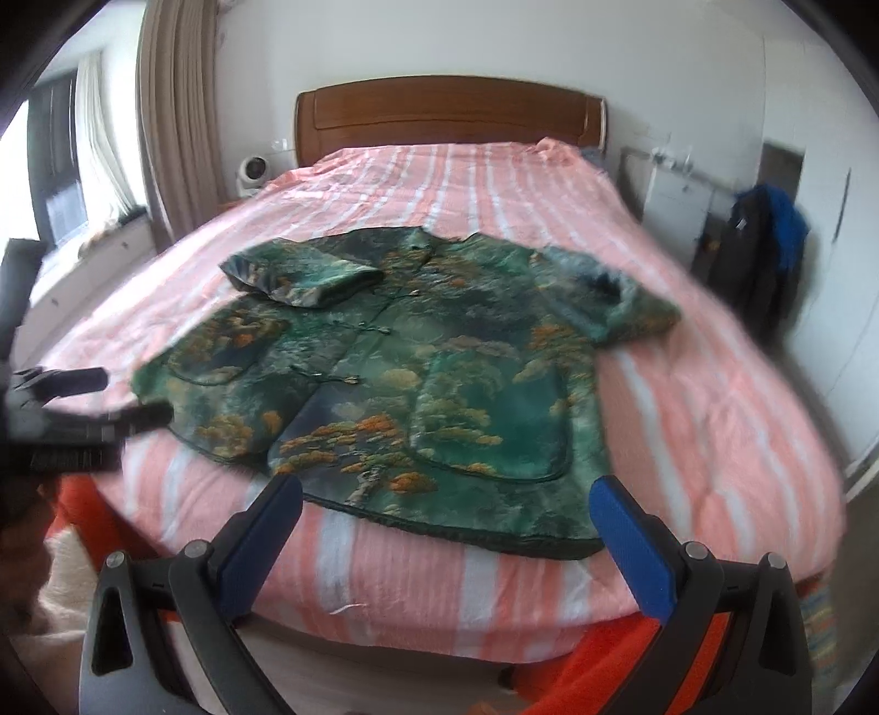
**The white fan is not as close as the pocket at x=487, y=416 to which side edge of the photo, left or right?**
right

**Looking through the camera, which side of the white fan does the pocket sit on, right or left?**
right

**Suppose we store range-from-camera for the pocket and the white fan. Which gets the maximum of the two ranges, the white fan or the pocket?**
the white fan

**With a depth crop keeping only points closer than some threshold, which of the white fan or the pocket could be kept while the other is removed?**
the pocket

